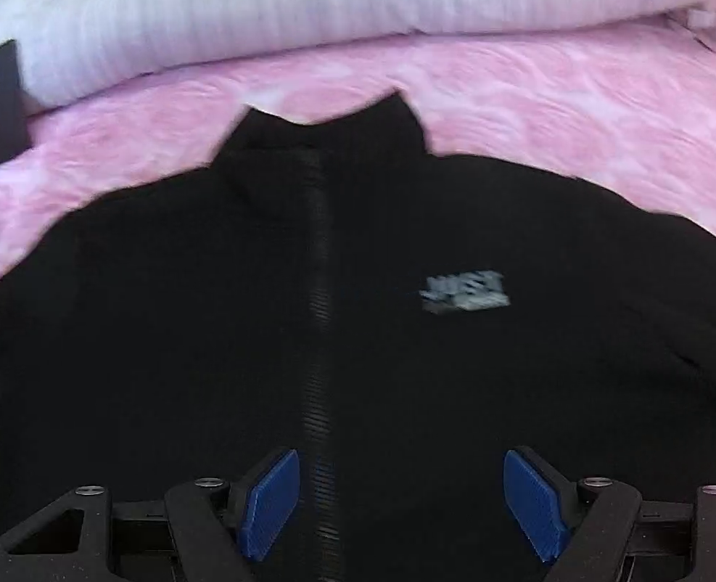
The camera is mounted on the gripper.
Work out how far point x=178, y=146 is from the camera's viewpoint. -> Point x=178, y=146 appears at a camera distance of 18.2 in.
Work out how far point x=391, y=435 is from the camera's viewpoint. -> Point x=391, y=435 appears at a camera distance of 11.7 in.
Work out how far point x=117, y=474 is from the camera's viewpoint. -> Point x=117, y=474 appears at a camera distance of 11.1 in.
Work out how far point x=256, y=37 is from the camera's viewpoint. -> Point x=256, y=37 appears at a camera distance of 20.5 in.
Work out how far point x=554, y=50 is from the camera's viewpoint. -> Point x=554, y=50 appears at a camera distance of 21.5 in.
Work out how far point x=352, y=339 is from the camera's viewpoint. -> Point x=352, y=339 appears at a camera distance of 13.1 in.
